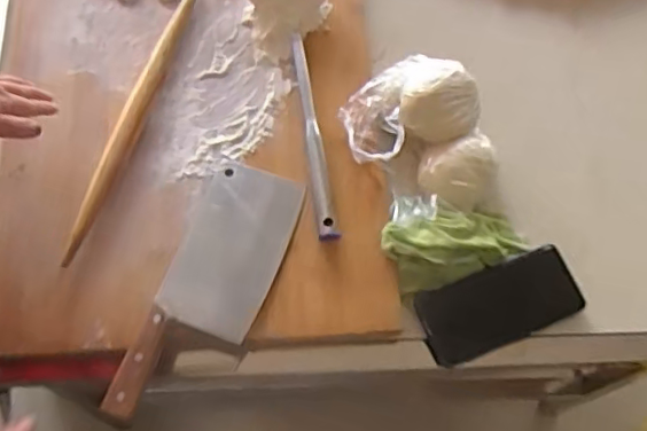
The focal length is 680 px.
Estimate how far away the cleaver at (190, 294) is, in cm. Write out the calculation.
Edge pixels: (252, 167), (128, 422)
Physical span ≈ 28.4 cm
Span in pixels = √((252 - 128)² + (422 - 167)²) = 284 px
Depth = focal length · physical span / span in pixels = 680 · 28.4 / 284 = 68.0 cm
